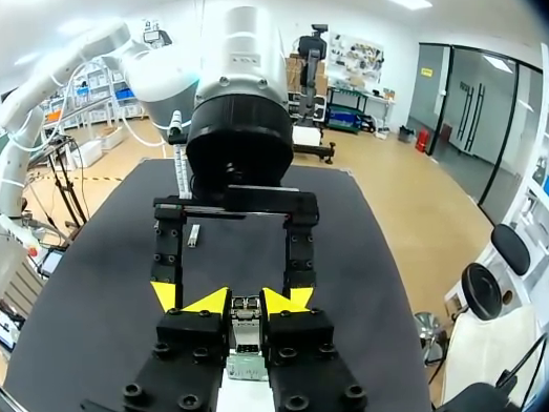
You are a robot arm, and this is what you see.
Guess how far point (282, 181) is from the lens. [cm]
57.8 centimetres from the camera.

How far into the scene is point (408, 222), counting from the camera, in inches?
Around 69.1 inches.

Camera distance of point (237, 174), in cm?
Depth: 14.8 centimetres.

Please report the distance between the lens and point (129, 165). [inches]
Roughly 84.4 inches from the viewpoint.

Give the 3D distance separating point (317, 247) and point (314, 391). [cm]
roughly 35.8 centimetres

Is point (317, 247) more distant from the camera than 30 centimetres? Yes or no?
yes

